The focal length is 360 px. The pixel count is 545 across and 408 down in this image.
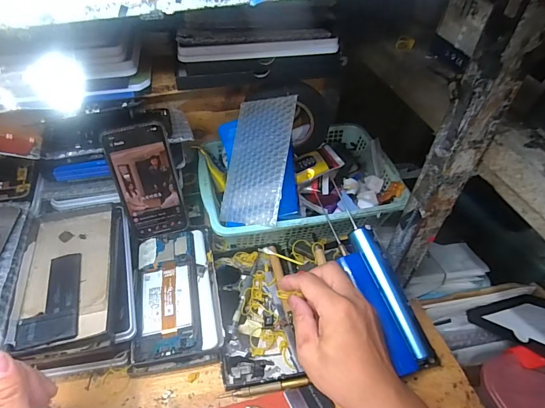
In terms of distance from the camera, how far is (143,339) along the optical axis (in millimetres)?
384

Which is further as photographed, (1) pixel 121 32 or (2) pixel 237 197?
(2) pixel 237 197

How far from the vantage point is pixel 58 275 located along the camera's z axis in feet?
1.247

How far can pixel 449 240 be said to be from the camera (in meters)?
0.620

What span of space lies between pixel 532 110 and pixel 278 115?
25.5 cm

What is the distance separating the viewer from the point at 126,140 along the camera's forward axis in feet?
1.364

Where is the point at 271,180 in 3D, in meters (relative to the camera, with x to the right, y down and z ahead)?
(-0.002, -0.029, 0.449)

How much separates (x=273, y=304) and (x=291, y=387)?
10.0cm

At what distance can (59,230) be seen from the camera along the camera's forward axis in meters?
0.420

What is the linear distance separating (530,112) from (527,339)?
0.279 metres

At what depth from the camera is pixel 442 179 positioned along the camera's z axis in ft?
1.131

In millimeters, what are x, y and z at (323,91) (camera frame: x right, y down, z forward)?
(74, -167, 546)

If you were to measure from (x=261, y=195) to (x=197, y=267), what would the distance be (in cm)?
12.0

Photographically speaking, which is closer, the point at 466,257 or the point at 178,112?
the point at 178,112

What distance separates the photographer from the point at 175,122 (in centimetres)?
47.1

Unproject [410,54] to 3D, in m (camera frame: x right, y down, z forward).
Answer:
(0.154, -0.168, 0.423)

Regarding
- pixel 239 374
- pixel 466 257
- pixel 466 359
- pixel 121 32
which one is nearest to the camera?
pixel 121 32

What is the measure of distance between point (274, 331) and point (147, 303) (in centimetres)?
15.2

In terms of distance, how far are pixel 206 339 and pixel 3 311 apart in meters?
0.203

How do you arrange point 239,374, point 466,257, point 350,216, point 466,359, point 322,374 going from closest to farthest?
point 322,374
point 239,374
point 350,216
point 466,359
point 466,257

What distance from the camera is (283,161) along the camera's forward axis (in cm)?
44.7

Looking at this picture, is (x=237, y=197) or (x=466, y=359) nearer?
(x=237, y=197)

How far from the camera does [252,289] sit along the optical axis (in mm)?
456
